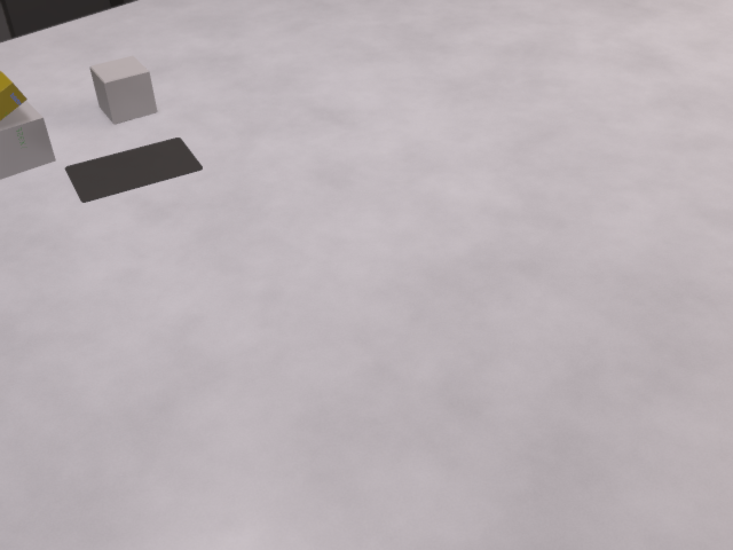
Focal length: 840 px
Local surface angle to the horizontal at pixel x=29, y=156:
90 degrees
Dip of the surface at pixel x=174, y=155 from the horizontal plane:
0 degrees
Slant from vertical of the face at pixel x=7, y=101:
0 degrees
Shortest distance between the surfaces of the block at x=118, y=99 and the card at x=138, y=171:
1.8 inches
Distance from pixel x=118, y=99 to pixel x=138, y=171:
3.2 inches
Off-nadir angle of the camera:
52 degrees
